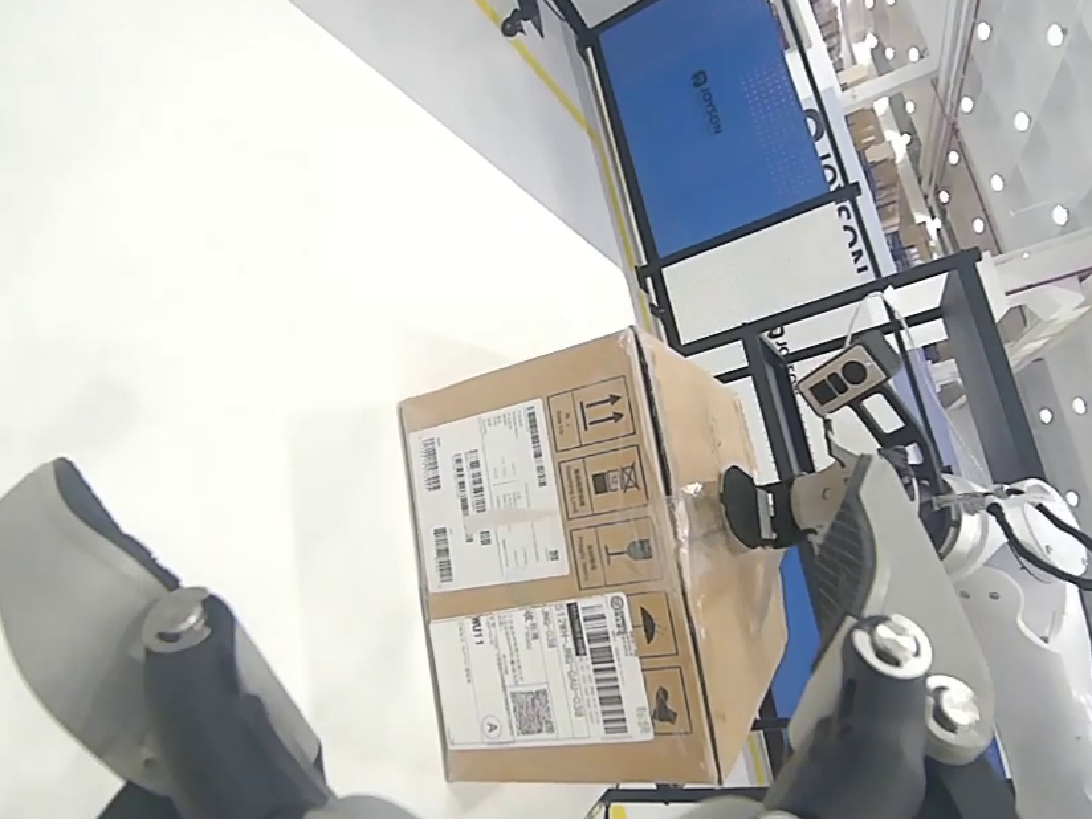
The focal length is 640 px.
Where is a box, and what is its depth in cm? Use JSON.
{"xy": [606, 636], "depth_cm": 33.5}
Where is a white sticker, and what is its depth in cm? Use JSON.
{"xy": [541, 675], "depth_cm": 34.9}
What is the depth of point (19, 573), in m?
0.083
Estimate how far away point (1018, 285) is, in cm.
510.3
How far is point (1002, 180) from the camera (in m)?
5.164
